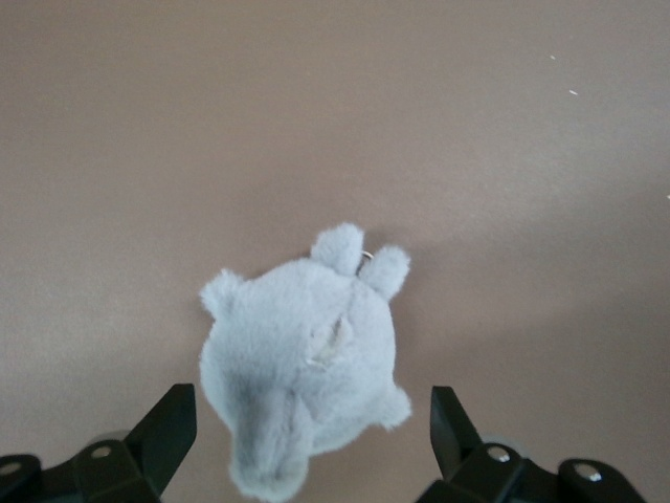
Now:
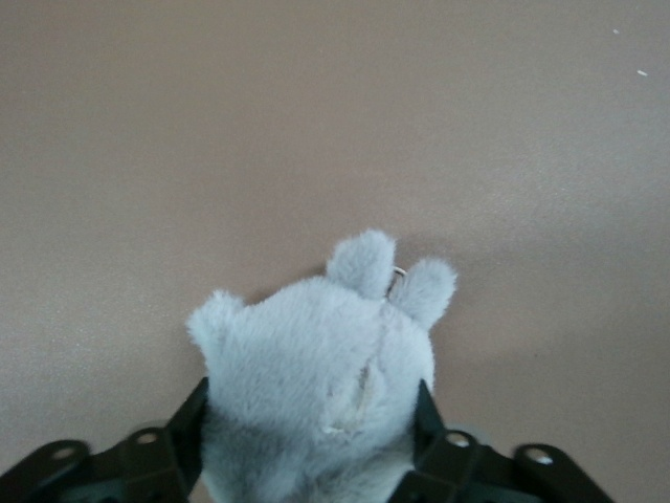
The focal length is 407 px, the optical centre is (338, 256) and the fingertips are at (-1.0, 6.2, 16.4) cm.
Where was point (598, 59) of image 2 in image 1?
[537, 80]
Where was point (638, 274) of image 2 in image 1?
[564, 258]
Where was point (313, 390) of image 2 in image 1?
[299, 333]
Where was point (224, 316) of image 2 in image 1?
[231, 288]
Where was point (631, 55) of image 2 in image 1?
[565, 77]
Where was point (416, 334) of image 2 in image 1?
[378, 301]
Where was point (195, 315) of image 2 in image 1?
[207, 288]
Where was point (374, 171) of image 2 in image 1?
[350, 173]
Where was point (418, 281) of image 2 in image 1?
[380, 263]
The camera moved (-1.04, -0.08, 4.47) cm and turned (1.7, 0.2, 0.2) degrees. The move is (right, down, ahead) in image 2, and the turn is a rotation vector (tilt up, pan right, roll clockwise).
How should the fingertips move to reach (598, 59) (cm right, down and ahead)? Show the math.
Same point in image 1: (537, 80)
Lens distortion: small
Without the rotation = (537, 80) rotated by (-1.7, -0.2, -0.2) degrees = (532, 94)
Shift in x = 532 - 598 = -66 px
Pixels from centre = 532 - 338 = 194 px
Depth = (focal length * move right - pixels from centre * move ahead) / shift = (407 * (-1.04) - 194 * 4.47) / (-66) = (-423.28 - 867.18) / (-66) = -1290.46 / (-66) = 19.6 cm
Right of the camera ~ 12.7 cm
Down from the camera ~ -9.5 cm
Offset = (right, down, depth) - fingertips = (12.7, -9.5, 19.6) - (-1.0, 6.2, 16.4) = (13.7, -15.7, 3.2) cm
Would the fingertips close on that exact spot? no
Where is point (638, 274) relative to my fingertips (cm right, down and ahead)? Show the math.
Same point in image 1: (564, 258)
Lens distortion: small
Without the rotation = (564, 258) rotated by (-1.7, -0.2, -0.2) degrees = (562, 269)
Shift in x = 562 - 638 = -76 px
Pixels from centre = 562 - 338 = 224 px
Depth = (focal length * move right - pixels from centre * move ahead) / shift = (407 * (-1.04) - 224 * 4.47) / (-76) = (-423.28 - 1001.28) / (-76) = -1424.56 / (-76) = 18.7 cm
Right of the camera = (x - centre x) * depth / focal length = (638 - 338) * 18.7 / 407 = 13.8 cm
Down from the camera = (y - centre y) * depth / focal length = (274 - 256) * 18.7 / 407 = 0.8 cm
Offset = (right, down, depth) - fingertips = (13.8, 0.8, 18.7) - (-1.0, 6.2, 16.4) = (14.8, -5.4, 2.3) cm
Would the fingertips close on that exact spot? no
